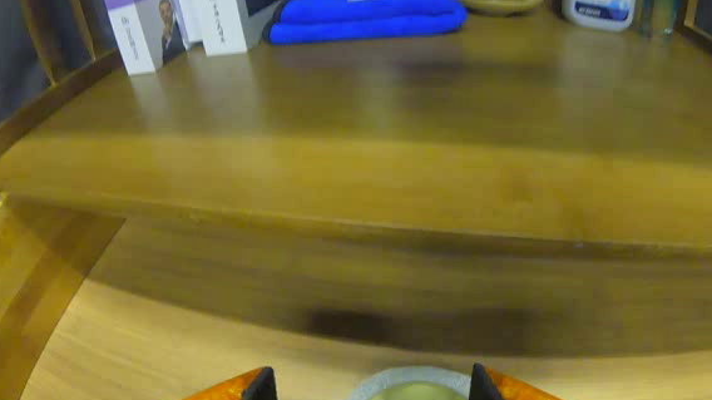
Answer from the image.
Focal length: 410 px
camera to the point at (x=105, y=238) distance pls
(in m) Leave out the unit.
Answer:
0.282
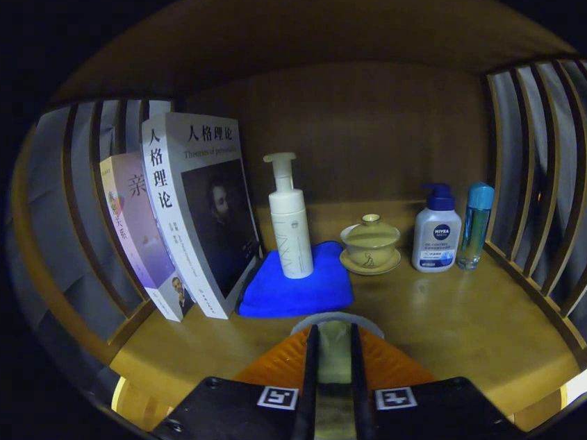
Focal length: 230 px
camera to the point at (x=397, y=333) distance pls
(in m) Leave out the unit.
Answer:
0.182
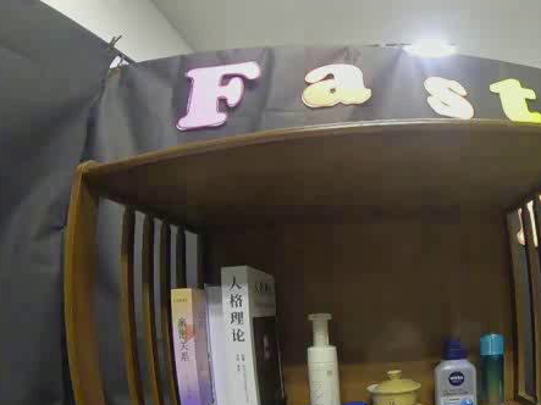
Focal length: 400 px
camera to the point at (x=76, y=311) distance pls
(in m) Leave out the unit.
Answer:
0.364
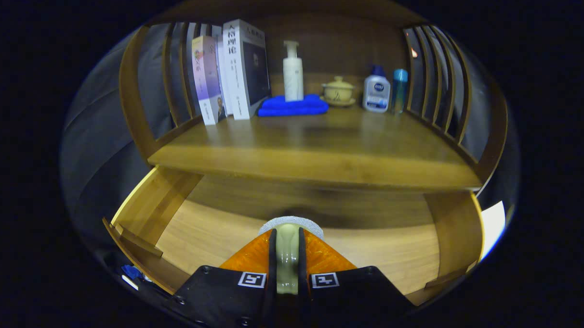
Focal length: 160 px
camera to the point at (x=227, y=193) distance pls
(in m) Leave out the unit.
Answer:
0.274
